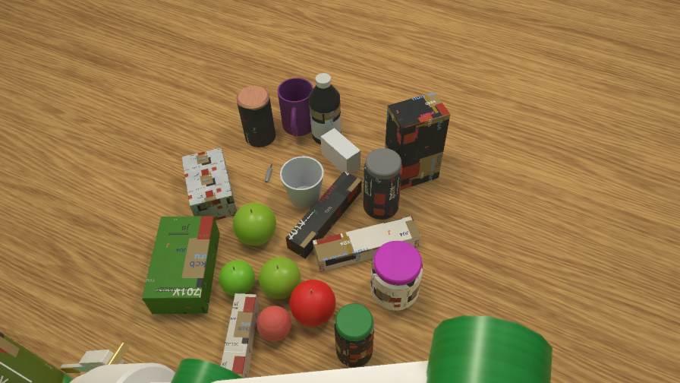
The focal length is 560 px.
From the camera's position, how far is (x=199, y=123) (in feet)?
4.09

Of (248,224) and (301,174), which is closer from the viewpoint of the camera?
(248,224)

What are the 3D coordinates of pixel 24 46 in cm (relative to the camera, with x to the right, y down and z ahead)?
(-80.2, -36.8, 142.7)

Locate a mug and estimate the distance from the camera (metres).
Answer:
[295, 109], 1.143 metres

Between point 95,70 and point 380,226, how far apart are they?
0.83 metres

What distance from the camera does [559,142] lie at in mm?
1187

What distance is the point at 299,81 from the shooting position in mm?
1186

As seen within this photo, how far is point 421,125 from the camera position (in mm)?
986

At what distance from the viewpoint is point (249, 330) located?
0.90 metres

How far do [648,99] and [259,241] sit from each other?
922 millimetres

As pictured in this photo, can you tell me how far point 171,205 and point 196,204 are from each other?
105 mm

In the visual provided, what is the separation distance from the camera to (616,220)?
106.3 centimetres

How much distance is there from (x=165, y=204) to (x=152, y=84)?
366 millimetres

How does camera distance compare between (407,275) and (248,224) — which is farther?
(248,224)

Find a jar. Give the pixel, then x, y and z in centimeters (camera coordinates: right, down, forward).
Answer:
[396, 275], at (9.0, 13.3, 88.8)

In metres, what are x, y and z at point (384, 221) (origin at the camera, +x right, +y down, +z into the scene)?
(0.085, 0.057, 1.074)

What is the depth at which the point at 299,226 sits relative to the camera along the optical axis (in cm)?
102.6

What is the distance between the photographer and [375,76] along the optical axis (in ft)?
4.36

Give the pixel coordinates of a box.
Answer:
[363, 242]

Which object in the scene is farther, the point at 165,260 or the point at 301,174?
the point at 301,174
